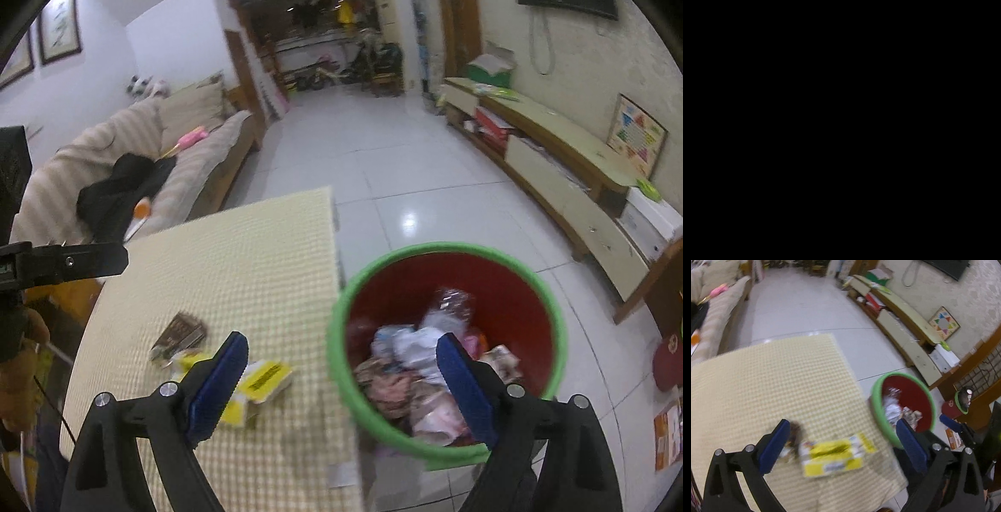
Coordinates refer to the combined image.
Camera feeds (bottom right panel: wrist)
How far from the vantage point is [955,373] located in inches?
39.73

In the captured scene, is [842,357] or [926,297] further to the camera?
[926,297]

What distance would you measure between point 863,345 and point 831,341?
810 mm

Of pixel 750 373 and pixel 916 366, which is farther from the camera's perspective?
pixel 916 366

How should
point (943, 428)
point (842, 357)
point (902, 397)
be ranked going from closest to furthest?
point (842, 357) < point (902, 397) < point (943, 428)

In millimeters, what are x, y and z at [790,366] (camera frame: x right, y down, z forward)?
(-144, -52, 318)

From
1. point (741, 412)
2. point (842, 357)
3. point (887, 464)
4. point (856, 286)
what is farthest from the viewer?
point (856, 286)

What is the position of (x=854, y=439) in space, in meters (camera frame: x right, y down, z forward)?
(0.018, 0.112, 0.256)

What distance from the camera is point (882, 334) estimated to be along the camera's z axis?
4.529 ft

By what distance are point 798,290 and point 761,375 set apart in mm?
1957

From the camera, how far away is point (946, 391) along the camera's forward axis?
115.2 cm

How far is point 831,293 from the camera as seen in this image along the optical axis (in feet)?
5.44

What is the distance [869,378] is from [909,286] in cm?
135.9

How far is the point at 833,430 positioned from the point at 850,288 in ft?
6.92

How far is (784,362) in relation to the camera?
31.7 cm

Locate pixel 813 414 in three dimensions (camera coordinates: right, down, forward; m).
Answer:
(-0.071, 0.061, 0.275)

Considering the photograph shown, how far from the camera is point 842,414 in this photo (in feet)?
0.97

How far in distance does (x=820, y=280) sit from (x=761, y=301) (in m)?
1.43

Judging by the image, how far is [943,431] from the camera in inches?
37.42

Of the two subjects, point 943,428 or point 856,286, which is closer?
point 943,428

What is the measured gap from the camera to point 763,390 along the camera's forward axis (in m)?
0.26

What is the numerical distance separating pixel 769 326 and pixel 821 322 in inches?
20.50

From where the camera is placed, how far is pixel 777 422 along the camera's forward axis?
0.24 metres
